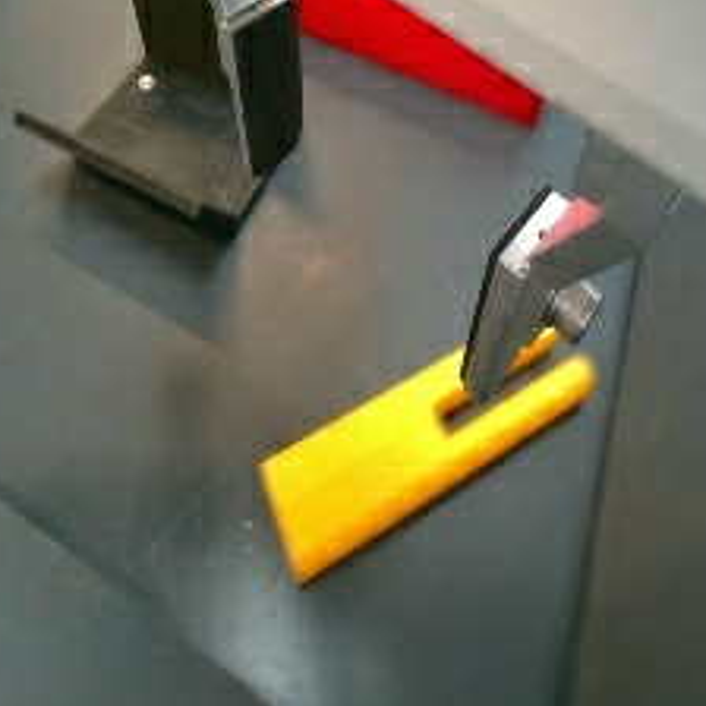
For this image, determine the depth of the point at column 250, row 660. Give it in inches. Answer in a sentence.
The point at column 250, row 660 sits about 7.4 in away.
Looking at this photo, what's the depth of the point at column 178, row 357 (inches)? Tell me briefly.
Looks like 9.5 in.
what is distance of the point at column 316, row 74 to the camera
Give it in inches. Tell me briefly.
Roughly 13.3 in from the viewpoint.
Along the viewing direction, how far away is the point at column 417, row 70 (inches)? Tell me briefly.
Somewhere near 13.1 in.
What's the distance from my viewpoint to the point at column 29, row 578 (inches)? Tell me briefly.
About 7.0 in.
